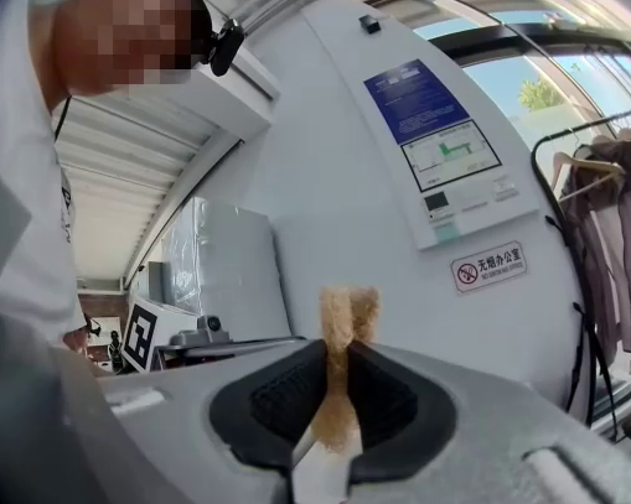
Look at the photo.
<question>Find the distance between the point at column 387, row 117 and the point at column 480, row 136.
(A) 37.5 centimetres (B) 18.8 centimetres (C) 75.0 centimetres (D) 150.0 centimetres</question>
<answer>(A) 37.5 centimetres</answer>
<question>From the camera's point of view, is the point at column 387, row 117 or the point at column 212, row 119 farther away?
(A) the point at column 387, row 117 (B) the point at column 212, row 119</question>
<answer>(B) the point at column 212, row 119</answer>
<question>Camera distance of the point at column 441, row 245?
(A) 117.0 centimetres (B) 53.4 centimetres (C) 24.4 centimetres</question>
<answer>(B) 53.4 centimetres</answer>
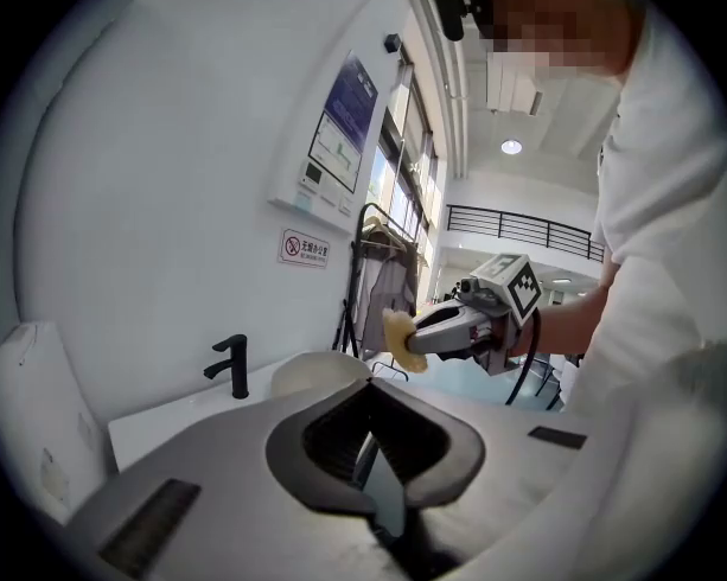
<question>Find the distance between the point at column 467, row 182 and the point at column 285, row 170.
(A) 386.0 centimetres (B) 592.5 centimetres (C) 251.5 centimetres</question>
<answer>(B) 592.5 centimetres</answer>
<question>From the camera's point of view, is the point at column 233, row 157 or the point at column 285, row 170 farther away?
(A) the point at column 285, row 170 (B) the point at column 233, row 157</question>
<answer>(A) the point at column 285, row 170</answer>
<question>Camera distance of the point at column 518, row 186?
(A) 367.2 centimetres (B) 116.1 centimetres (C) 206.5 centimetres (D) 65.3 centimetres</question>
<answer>(A) 367.2 centimetres</answer>
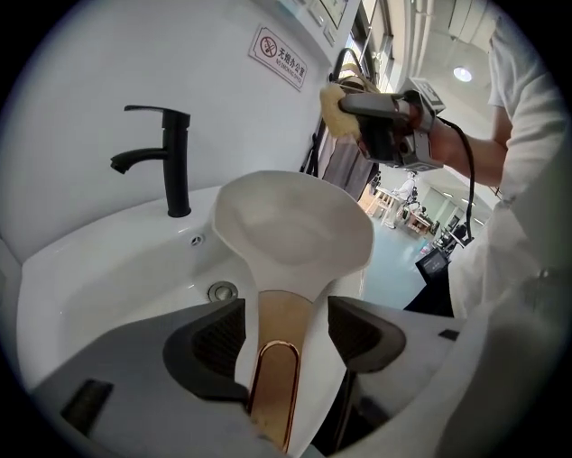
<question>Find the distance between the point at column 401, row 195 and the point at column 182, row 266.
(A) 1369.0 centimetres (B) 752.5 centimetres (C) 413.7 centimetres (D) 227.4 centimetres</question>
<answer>(C) 413.7 centimetres</answer>
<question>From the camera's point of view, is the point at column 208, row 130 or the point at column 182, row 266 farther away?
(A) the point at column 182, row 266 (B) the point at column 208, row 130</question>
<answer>(B) the point at column 208, row 130</answer>
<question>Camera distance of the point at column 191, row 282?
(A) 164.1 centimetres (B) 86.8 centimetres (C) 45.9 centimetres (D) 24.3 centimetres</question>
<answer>(D) 24.3 centimetres</answer>
